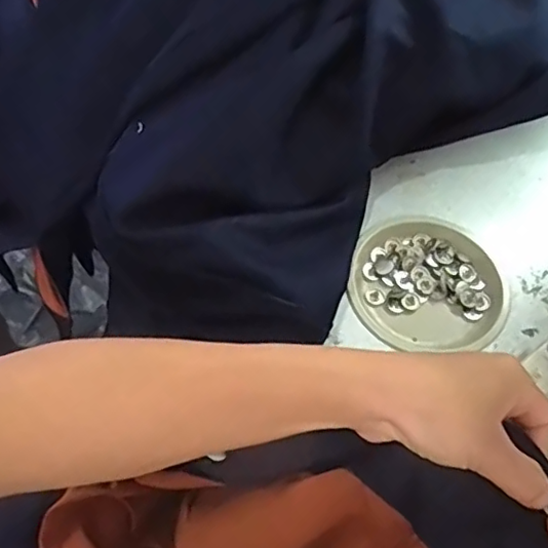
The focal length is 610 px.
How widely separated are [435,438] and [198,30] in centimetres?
30.5

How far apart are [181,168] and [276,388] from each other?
0.17 meters

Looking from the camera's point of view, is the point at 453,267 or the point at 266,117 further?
the point at 453,267

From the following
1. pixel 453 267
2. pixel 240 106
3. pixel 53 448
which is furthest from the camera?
pixel 453 267

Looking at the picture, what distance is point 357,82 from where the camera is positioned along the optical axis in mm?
395

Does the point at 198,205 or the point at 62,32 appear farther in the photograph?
the point at 62,32

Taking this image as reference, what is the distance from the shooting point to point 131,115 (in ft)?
1.40

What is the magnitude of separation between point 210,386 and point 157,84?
0.23 metres

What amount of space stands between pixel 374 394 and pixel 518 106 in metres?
0.27

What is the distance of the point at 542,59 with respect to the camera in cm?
41.7

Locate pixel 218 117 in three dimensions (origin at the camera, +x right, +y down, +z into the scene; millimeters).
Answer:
(-36, -100, 387)

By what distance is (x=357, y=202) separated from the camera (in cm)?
45.1

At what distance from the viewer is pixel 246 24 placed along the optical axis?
408 mm

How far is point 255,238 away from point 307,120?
8.5 cm

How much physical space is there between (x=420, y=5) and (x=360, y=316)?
0.21m

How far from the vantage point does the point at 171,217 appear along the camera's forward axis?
39.2cm

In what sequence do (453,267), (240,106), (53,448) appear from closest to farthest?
(53,448) < (240,106) < (453,267)

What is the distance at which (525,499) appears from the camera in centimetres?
31.0

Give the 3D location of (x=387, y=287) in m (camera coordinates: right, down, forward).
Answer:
(0.087, 0.011, 0.462)

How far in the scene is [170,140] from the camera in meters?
0.39

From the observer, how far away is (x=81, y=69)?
471 millimetres

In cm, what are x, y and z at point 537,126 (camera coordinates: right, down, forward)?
(23.9, -13.3, 54.8)
